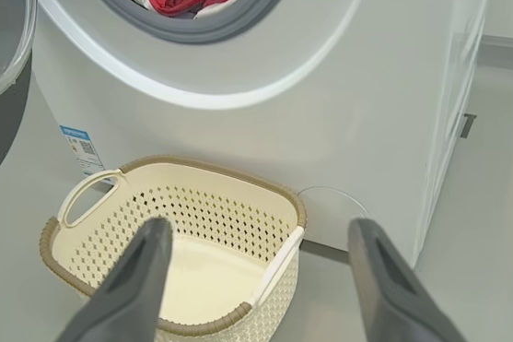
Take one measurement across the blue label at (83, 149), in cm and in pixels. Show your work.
True span ≈ 7.9 cm
Opposite edges: (72, 128), (95, 171)
Span in pixels = sqrt((95 - 72)^2 + (171 - 128)^2) = 49 px
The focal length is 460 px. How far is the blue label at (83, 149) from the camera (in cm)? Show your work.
Distance from the camera = focal length * true span / span in pixels = 460 * 7.9 / 49 = 74.2 cm
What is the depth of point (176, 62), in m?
0.556
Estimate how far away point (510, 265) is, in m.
0.613
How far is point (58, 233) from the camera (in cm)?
53.8
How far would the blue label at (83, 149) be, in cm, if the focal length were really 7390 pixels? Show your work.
Distance from the camera = focal length * true span / span in pixels = 7390 * 7.9 / 49 = 1191.4 cm
